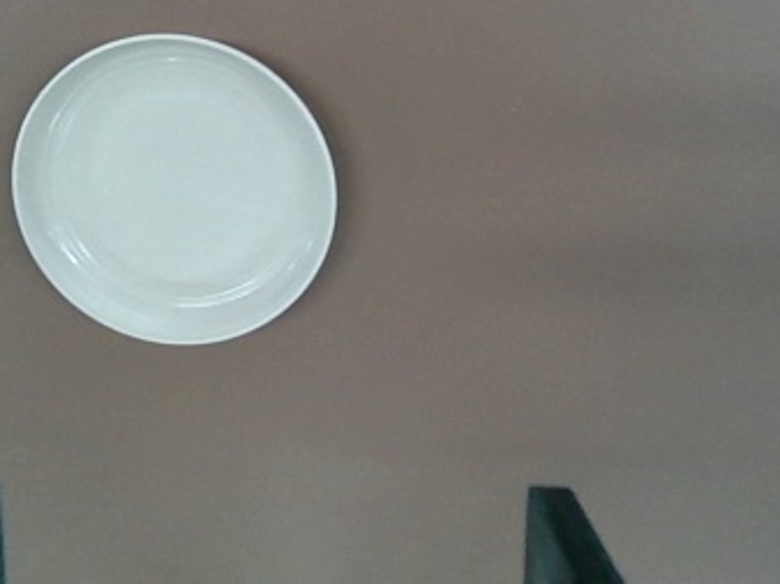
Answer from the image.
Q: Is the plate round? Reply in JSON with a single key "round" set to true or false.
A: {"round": true}
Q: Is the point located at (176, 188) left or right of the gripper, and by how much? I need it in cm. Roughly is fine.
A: Left by 8 cm.
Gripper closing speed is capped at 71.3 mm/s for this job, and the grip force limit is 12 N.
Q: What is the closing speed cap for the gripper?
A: 71.3 mm/s
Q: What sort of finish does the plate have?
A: Smooth and shiny
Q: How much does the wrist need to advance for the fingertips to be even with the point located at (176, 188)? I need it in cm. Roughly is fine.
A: 40 cm.
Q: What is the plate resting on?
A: The plate is on a plain brownish surface.
